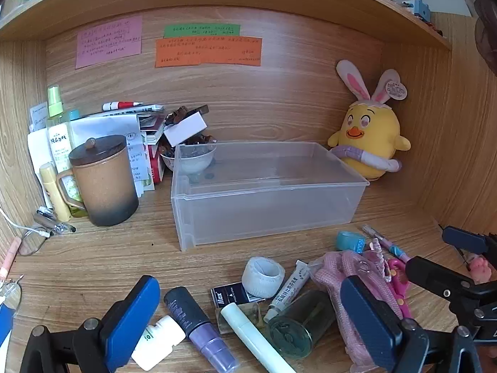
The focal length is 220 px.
The camera is separated from the pale tube at column 241, row 325 by 0.160 m.
The distance from the camera to the purple tube at column 186, row 311 is 0.166 m.
The width across the tape roll at column 263, row 275 works out to 0.037 m.
Of the two, the brown mug at column 102, row 173 and the tape roll at column 263, row 275, the farther is the brown mug.
The segment joining the brown mug at column 102, row 173 and the pale tube at column 241, row 325 has a length of 0.239 m.
